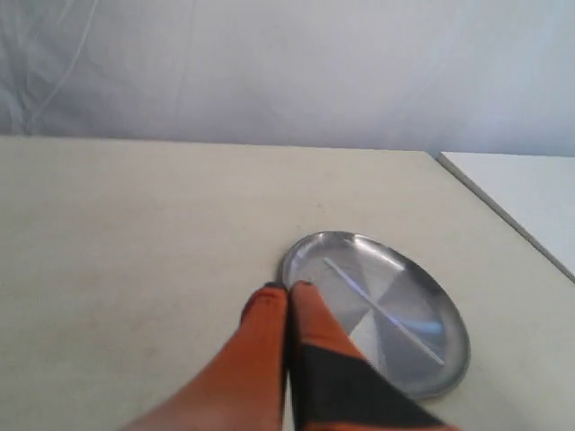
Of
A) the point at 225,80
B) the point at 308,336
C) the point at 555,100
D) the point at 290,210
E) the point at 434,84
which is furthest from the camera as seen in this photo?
the point at 555,100

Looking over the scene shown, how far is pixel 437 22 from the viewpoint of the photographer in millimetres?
956

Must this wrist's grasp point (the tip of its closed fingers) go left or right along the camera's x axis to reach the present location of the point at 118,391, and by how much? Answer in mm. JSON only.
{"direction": "left", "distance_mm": 149}

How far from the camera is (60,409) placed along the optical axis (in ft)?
1.203

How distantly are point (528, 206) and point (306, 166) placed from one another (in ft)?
1.796

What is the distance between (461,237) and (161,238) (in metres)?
0.545

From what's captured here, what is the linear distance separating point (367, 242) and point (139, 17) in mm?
511

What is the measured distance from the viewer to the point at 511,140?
53.47 inches

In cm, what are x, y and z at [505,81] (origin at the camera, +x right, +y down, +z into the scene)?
(57.4, -29.9, 116.8)

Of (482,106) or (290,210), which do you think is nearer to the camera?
(290,210)

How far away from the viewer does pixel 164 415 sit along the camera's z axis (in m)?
0.061

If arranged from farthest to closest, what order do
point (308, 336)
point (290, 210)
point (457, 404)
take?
point (290, 210)
point (457, 404)
point (308, 336)

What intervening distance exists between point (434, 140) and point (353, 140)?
267 millimetres

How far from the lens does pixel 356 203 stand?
0.786 meters

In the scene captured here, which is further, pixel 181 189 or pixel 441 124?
pixel 441 124

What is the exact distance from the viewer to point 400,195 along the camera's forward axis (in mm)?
867

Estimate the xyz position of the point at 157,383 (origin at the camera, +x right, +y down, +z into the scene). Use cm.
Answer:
(-11.8, 17.3, 41.1)

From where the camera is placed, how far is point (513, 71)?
1.154m

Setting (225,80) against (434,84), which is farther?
(434,84)

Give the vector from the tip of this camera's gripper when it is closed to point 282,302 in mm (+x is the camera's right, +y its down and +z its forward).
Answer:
(-2, -7, -18)

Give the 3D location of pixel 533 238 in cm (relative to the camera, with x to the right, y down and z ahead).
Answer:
(49.7, 8.6, 89.9)

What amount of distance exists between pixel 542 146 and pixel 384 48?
812 mm

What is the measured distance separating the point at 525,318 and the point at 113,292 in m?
0.595

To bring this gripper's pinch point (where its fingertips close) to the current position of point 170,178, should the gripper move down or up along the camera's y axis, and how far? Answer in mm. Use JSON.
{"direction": "up", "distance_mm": 58}

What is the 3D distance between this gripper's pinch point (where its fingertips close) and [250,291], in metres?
0.426

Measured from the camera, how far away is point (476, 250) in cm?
79.8

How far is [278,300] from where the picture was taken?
0.335 feet
